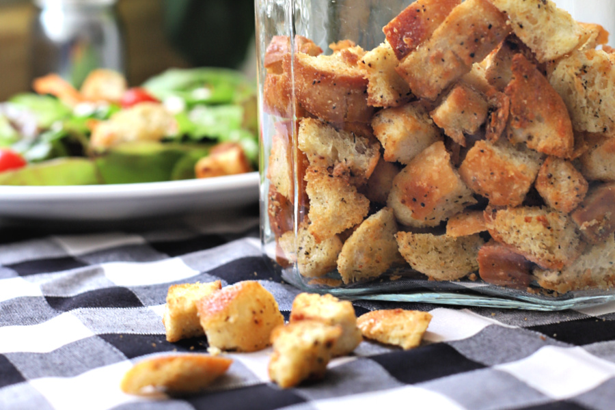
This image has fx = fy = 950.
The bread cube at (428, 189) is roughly 21 mm across.
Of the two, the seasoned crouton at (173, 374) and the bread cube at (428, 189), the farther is the bread cube.
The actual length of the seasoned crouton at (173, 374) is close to 25 mm.
